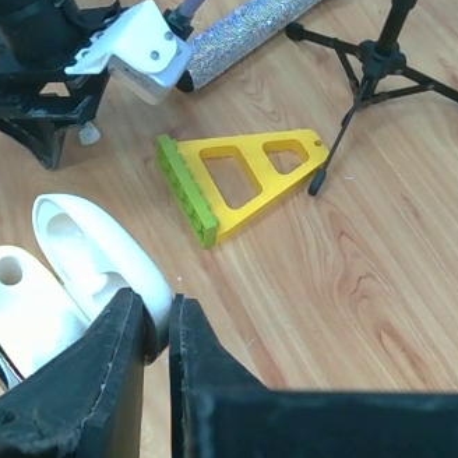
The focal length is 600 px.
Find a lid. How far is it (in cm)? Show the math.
Pixel: (99, 263)
Edge pixels: (72, 297), (135, 241)
Span in the image = sqrt((135 - 72)^2 + (297 - 241)^2) = 84 px
Actual span ≈ 2.2 cm
Distance = focal length * actual span / span in the image = 600 * 2.2 / 84 = 15.7 cm
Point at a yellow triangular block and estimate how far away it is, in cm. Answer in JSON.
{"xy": [252, 147], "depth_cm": 50.9}
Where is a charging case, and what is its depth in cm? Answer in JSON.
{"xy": [34, 309], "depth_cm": 14.7}
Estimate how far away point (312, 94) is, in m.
0.562
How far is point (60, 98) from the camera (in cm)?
40.9
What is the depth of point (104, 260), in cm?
14.9
